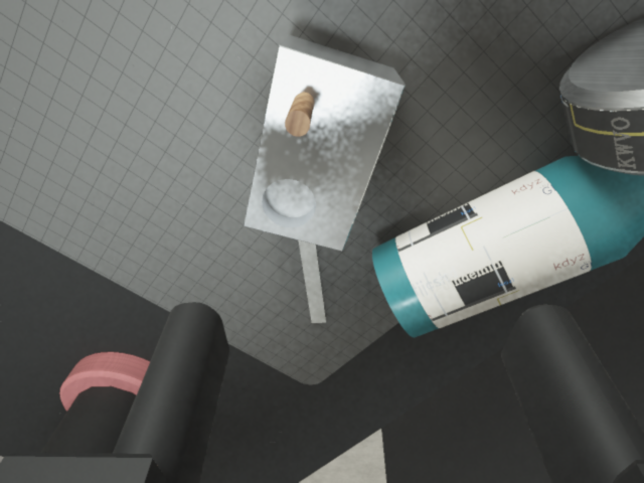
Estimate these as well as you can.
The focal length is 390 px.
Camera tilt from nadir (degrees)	33
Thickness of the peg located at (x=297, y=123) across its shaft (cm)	0.9
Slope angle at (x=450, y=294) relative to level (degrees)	14
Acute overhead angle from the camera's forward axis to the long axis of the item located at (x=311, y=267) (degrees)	9
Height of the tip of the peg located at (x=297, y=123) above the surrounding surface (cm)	2.9
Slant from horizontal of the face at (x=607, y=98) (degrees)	74
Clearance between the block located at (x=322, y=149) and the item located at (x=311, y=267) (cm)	0.7
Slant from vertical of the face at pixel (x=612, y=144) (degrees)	23
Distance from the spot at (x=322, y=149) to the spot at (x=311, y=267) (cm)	10.0
